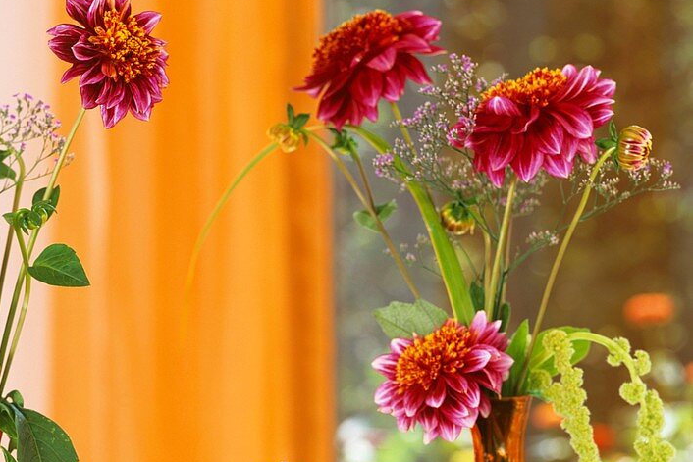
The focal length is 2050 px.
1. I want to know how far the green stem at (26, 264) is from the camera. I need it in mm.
1476
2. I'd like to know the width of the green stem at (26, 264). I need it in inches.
0.2
